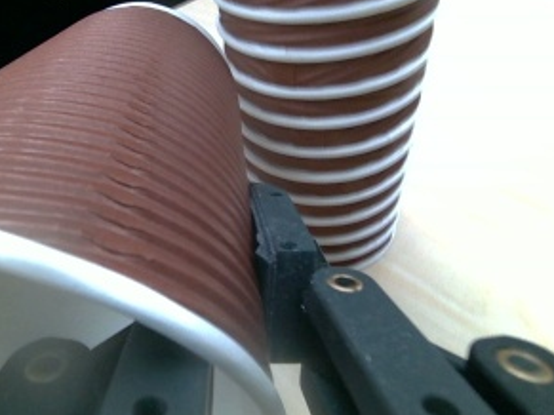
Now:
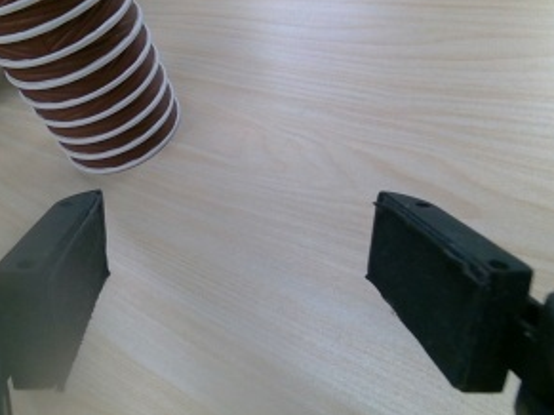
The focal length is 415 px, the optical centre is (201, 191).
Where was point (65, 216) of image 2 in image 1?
on the gripper
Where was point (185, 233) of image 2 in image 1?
hidden
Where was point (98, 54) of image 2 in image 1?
[371, 160]
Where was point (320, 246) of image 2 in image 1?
out of view
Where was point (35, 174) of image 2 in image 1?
hidden
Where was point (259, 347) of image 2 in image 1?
out of view
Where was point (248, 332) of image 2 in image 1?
out of view
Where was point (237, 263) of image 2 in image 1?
out of view
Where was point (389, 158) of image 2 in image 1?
out of view
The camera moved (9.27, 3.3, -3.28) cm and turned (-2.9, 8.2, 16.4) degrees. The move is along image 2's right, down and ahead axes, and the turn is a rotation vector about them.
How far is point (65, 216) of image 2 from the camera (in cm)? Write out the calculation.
Match in image 1: it moves with the camera, so can't triangulate
Estimated depth ≈ 8.9 cm
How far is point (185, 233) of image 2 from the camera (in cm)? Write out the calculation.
Match in image 1: hidden, so can't triangulate
Estimated depth ≈ 22.7 cm
